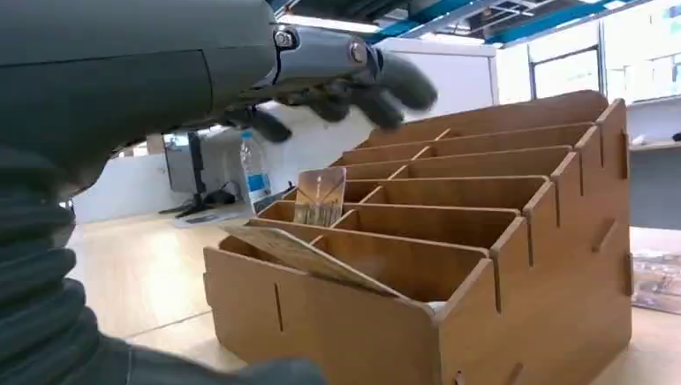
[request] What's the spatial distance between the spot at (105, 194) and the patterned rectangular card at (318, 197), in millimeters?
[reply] 1573 millimeters
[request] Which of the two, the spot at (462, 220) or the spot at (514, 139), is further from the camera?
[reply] the spot at (514, 139)
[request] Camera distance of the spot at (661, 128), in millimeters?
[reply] 2275 millimeters
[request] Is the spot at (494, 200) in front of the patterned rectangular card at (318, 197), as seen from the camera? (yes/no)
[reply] yes
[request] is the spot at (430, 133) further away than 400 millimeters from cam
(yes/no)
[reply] no
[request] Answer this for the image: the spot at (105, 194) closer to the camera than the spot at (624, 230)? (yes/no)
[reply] no
